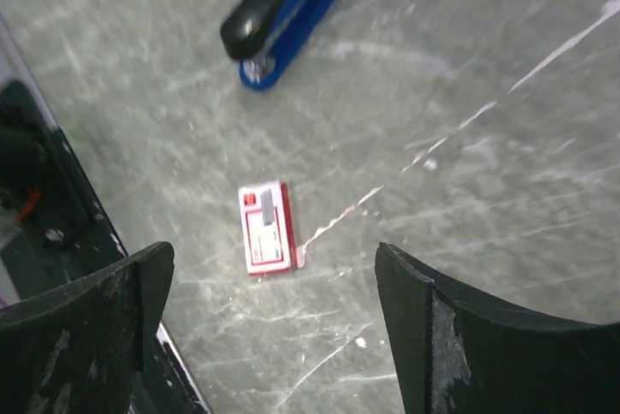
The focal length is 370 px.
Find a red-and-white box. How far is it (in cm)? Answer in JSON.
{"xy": [269, 241], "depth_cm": 29.1}
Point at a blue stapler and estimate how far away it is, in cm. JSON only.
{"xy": [266, 29], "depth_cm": 27.4}
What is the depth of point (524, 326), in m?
0.06
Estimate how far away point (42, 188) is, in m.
0.37
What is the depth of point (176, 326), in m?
0.32
